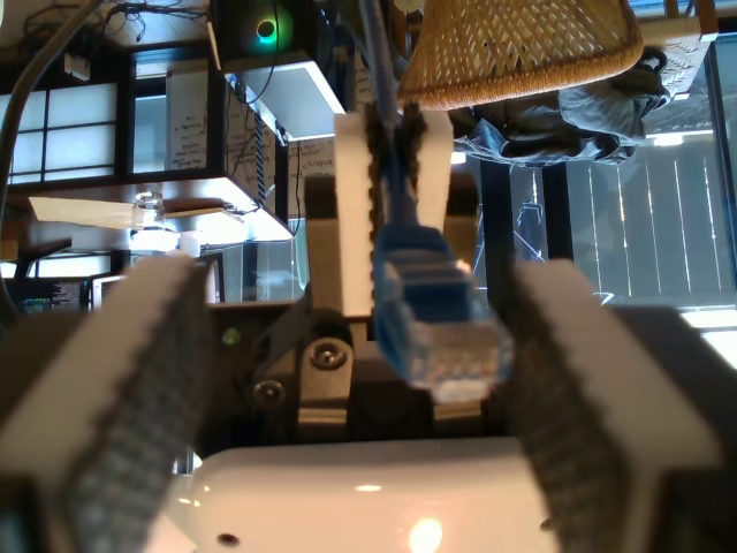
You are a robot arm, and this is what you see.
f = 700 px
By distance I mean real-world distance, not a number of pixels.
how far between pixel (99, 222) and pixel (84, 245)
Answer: Somewhere around 0.22 metres.
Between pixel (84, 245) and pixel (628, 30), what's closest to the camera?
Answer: Looks like pixel (628, 30).
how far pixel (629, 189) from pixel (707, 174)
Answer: Roughly 0.27 metres in a straight line.
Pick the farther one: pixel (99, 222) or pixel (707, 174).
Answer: I think pixel (707, 174).
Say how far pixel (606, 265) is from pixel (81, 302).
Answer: Estimated: 1.81 metres.
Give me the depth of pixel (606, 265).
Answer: Roughly 2.57 metres from the viewpoint.
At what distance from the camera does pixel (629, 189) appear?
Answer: About 2.64 metres from the camera.
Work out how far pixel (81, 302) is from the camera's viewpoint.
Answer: 2.19 metres.
